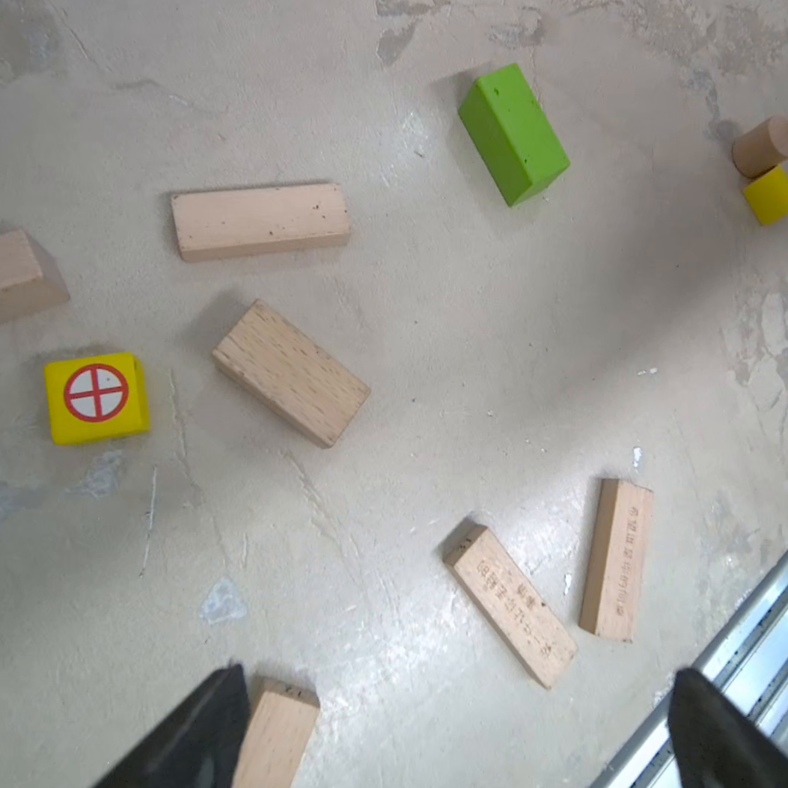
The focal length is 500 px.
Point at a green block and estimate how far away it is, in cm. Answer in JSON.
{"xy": [504, 118], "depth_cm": 26.9}
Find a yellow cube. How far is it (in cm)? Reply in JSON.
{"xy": [95, 386], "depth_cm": 19.2}
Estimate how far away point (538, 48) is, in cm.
32.4
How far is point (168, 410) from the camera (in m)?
0.22
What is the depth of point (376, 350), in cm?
25.4
